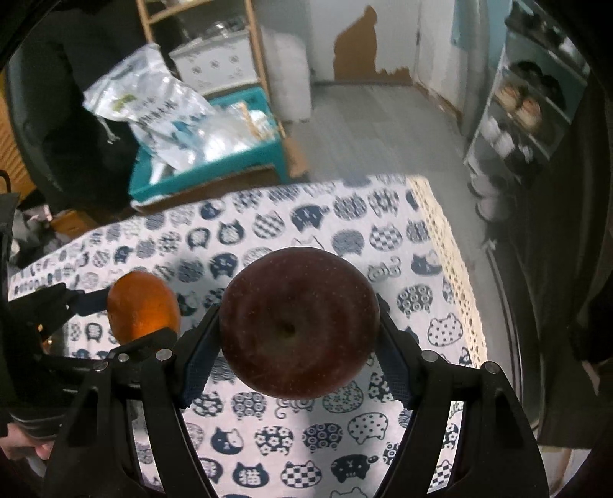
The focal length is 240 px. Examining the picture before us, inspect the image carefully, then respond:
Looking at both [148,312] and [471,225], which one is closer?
[148,312]

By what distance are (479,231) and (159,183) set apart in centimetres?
97.8

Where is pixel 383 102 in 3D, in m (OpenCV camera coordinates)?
(0.501, -0.836, 1.107)

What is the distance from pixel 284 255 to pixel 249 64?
25.26 inches

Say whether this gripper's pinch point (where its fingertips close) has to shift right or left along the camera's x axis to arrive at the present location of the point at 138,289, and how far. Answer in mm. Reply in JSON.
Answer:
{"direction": "left", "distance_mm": 115}

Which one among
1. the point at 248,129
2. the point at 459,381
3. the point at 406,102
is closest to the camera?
the point at 459,381

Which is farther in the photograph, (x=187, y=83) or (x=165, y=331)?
(x=187, y=83)

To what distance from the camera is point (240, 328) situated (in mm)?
86

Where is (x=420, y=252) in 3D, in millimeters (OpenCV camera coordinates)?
(148, 6, 256)

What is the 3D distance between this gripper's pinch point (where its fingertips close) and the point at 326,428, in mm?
166

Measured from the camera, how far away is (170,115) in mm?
433

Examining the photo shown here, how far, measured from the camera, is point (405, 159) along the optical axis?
2.817ft

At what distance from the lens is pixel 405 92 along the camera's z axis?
3.851ft

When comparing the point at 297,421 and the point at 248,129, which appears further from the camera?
the point at 248,129

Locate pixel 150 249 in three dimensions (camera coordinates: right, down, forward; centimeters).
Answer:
(-22.3, 0.2, 31.3)

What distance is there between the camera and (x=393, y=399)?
0.626 feet

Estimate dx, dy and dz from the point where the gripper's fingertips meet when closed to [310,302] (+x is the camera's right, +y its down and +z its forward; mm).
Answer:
(4, -17, -47)

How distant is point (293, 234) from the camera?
0.297 m

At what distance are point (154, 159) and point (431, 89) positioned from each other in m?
1.602

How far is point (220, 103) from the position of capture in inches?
21.02

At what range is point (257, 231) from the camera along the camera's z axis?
0.304 meters

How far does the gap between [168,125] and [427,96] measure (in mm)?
1529

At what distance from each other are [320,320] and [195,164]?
1.604ft

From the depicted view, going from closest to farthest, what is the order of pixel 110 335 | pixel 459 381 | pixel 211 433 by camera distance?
pixel 459 381, pixel 211 433, pixel 110 335

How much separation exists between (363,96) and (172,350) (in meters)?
1.492

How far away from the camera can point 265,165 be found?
1.500 feet

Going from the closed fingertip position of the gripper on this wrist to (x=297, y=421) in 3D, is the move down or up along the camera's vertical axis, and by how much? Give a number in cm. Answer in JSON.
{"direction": "down", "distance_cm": 14.5}
